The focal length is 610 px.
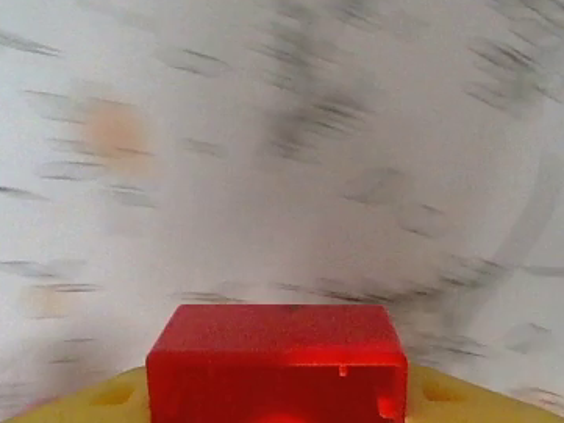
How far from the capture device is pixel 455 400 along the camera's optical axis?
7.9cm

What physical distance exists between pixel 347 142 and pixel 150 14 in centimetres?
4.9

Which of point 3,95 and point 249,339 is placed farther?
point 3,95

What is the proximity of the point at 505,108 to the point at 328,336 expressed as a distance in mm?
62

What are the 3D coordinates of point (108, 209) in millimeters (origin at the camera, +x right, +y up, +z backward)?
(-38, 0, -133)

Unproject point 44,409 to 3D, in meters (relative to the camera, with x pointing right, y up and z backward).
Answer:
(-0.030, -0.025, -0.077)

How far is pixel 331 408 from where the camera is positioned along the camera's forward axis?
0.247ft

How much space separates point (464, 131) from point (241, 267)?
5.3 centimetres

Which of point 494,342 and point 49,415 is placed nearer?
point 49,415

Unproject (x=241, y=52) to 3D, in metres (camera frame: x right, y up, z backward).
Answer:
(-0.008, 0.032, -0.122)

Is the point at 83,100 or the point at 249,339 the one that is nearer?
the point at 249,339

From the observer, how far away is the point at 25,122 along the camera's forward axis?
0.439 feet

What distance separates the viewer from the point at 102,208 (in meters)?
0.134

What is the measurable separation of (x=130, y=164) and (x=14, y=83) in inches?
1.29

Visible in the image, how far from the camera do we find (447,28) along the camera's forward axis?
4.50 inches

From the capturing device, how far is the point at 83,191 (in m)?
0.134

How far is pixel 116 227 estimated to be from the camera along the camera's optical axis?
13.4 cm

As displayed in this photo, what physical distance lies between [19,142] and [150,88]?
0.034 meters

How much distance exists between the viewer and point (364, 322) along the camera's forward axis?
3.32 inches

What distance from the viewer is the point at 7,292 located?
0.465 feet
